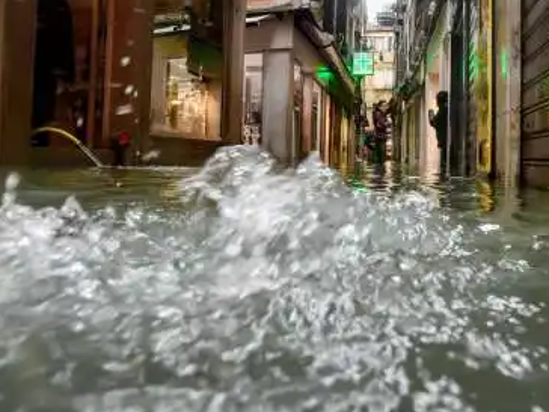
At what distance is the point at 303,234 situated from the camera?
197 centimetres

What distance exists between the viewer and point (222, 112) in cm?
1075

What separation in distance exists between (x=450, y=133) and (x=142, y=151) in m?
7.24

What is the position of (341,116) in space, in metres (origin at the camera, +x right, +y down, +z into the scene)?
(3.58, -4.80, 28.01)

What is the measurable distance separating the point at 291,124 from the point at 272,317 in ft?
48.0

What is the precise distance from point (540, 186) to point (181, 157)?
5605 millimetres

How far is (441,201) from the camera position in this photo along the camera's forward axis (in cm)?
362

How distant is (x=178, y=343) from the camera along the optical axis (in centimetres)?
103

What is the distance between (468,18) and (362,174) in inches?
167

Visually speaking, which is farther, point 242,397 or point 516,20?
point 516,20

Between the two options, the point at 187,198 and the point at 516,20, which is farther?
the point at 516,20

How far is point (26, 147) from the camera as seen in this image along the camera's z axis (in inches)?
217

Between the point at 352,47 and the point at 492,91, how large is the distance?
22.4 meters

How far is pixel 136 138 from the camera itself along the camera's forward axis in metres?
7.38

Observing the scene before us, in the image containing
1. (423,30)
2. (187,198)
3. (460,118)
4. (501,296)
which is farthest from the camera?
(423,30)

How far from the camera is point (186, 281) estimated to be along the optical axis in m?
1.40

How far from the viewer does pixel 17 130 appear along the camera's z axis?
17.4 ft

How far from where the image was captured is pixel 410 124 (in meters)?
26.5

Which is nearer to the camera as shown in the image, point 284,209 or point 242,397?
point 242,397

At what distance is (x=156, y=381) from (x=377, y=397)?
0.35 metres

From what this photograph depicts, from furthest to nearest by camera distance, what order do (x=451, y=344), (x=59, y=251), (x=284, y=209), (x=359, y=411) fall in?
(x=284, y=209) → (x=59, y=251) → (x=451, y=344) → (x=359, y=411)

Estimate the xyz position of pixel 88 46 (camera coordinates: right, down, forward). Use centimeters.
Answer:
(-321, -278, 905)

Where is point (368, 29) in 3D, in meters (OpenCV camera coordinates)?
(6.96, -13.05, 38.13)
